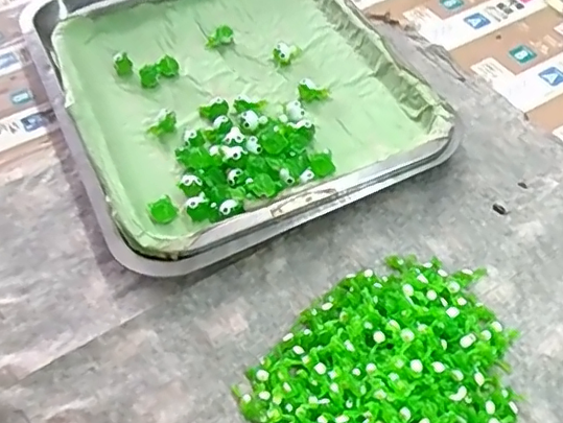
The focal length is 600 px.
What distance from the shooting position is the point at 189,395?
34.3cm

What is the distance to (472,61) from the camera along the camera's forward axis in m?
0.511

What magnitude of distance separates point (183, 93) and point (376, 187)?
19.0 centimetres

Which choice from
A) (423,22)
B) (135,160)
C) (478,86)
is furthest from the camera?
(423,22)

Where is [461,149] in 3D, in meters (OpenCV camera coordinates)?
(0.134, -0.046, 0.442)

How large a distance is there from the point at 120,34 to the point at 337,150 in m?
0.238

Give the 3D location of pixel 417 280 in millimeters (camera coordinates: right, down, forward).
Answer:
(82, 42, 357)

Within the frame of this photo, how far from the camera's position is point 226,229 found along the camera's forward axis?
1.256ft

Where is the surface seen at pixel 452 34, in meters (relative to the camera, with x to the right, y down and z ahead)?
(0.154, -0.157, 0.538)

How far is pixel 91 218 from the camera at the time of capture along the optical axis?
0.432 m

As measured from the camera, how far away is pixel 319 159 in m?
0.430

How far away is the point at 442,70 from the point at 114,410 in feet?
1.201

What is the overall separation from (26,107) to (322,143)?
0.250m

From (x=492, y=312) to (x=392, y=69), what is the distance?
212mm

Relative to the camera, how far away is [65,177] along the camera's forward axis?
45.6 cm

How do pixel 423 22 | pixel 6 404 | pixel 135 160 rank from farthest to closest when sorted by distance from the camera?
pixel 423 22 > pixel 135 160 > pixel 6 404

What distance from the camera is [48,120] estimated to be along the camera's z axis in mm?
505

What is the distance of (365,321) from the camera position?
0.341m

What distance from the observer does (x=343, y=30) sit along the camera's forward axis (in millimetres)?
520

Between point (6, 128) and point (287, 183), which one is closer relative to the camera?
point (287, 183)

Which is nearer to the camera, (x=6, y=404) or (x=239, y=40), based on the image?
(x=6, y=404)

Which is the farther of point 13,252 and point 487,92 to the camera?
point 487,92

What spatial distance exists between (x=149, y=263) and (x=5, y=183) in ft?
0.505
